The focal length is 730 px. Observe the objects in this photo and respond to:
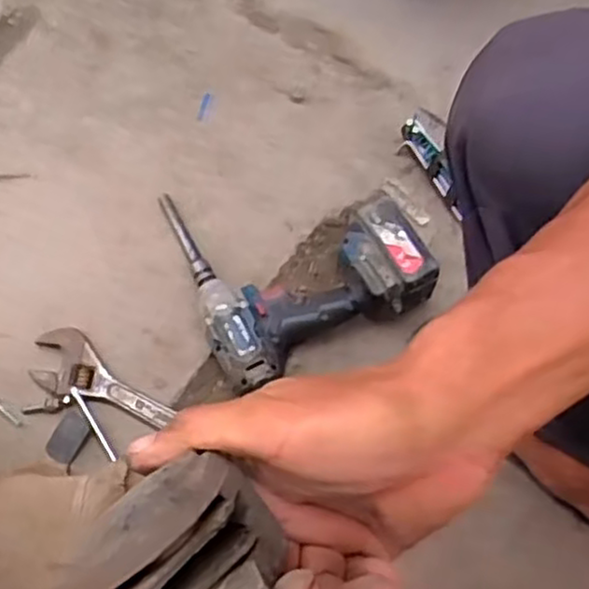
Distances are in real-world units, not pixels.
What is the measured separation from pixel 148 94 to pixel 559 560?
2.297 ft

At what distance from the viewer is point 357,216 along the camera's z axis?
78.9cm

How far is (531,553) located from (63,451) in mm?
479

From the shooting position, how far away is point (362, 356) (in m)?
0.81

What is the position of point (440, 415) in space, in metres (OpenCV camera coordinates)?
(0.053, 0.045, 0.272)

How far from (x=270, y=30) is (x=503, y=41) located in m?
0.61

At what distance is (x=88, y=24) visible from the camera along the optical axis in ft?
3.11

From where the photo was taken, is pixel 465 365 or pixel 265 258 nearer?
pixel 465 365

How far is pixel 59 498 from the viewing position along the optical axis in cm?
48.3

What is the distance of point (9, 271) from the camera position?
2.638ft

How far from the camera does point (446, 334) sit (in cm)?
29.0

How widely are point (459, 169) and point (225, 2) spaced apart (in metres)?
0.66

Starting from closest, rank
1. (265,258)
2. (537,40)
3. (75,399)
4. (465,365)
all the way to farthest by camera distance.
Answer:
(465,365) → (537,40) → (75,399) → (265,258)

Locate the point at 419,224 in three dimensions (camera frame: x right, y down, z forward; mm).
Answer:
(144, -81, 865)

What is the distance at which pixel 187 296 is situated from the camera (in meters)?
0.81

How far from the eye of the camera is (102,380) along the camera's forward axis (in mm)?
754

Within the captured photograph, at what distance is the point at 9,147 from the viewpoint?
0.87 meters

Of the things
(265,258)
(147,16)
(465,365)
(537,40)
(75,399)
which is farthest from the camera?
(147,16)

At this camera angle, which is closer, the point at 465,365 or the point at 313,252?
the point at 465,365

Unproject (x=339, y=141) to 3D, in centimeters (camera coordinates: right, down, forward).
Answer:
(5.3, -18.7, 90.4)

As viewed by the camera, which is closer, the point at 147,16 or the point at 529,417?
the point at 529,417

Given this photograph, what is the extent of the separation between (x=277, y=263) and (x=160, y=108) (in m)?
0.26

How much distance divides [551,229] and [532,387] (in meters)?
0.07
